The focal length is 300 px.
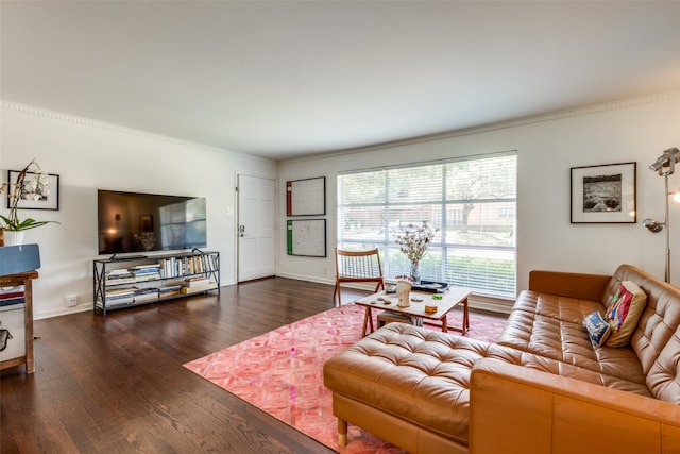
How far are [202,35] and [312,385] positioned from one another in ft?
8.17

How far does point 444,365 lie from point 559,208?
9.74 feet

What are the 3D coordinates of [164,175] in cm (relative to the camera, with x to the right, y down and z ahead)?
(-258, -75, 445)

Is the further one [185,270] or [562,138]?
[185,270]

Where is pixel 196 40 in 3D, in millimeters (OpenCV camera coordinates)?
(-997, -1287, 2098)

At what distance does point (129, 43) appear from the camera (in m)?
2.12

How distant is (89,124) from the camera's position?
374cm

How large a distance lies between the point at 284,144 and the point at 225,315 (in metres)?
2.69

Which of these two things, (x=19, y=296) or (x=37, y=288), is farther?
(x=37, y=288)

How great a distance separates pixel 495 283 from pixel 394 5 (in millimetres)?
3393

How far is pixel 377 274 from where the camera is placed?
14.0ft

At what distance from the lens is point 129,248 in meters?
3.92

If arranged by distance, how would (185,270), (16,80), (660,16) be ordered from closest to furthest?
(660,16) → (16,80) → (185,270)

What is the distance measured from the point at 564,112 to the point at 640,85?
655 mm

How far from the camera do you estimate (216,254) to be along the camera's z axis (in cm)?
475

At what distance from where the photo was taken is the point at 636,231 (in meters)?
3.11

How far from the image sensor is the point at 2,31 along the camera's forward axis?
78.1 inches

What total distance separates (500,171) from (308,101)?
2.56 m

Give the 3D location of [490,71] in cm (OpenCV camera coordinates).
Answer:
(125, -129, 252)

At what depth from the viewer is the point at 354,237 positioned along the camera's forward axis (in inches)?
205

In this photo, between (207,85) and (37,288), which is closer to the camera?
(207,85)

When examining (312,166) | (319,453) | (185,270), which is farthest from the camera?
(312,166)

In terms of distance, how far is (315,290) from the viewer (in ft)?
15.9
